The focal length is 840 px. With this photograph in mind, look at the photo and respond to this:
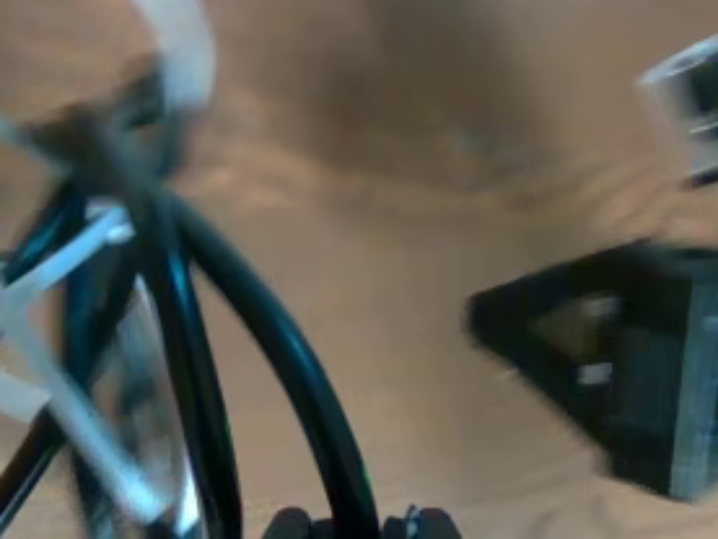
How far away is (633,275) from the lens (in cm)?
24.1

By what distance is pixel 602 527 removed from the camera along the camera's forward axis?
572 mm

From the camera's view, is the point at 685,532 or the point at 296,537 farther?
the point at 685,532

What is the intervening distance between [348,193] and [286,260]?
0.181 feet

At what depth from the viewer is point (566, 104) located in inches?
22.75

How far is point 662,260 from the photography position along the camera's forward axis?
23.5 cm

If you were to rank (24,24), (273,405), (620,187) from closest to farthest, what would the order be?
1. (24,24)
2. (273,405)
3. (620,187)

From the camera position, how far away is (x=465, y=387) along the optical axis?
0.480 m

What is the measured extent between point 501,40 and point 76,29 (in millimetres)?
289

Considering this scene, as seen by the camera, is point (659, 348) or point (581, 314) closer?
point (659, 348)

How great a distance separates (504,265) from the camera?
1.685 ft

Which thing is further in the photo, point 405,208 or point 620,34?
point 620,34

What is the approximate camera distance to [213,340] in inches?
14.34

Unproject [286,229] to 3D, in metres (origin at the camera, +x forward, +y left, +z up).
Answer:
(0.397, 0.034, 0.019)

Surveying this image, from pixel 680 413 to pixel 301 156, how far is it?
0.771ft

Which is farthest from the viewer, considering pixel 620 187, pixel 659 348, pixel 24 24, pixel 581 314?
pixel 620 187

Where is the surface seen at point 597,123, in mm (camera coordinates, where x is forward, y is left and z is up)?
(605, -172, 106)

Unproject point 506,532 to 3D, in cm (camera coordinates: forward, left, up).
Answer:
(49.7, -8.7, -15.5)

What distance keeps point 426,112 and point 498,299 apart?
20.5cm

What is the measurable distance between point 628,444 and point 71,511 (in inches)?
8.04

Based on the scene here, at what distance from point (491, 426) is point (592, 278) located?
0.252 metres

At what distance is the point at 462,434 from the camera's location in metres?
0.477

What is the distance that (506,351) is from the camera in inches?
11.49
